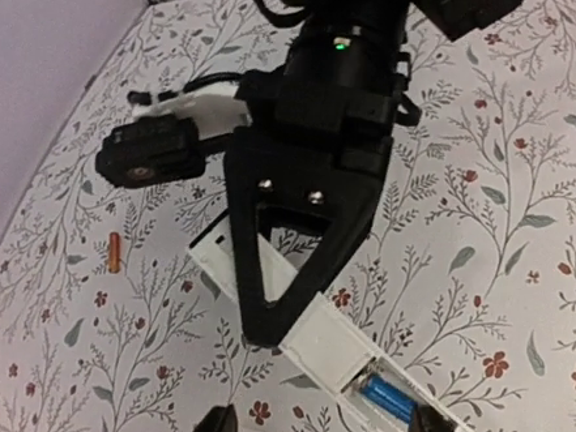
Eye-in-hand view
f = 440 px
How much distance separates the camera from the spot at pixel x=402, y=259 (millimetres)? 327 mm.
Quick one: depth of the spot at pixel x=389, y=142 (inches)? Approximately 7.0 in.
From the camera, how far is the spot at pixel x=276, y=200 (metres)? The camera is 0.186 m from the spot at pixel x=276, y=200.
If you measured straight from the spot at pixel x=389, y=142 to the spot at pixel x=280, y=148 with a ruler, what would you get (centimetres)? It's about 4.5 cm.
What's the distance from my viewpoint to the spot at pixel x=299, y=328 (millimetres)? Roughly 180 mm from the viewpoint.
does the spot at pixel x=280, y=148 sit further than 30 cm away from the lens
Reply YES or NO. NO
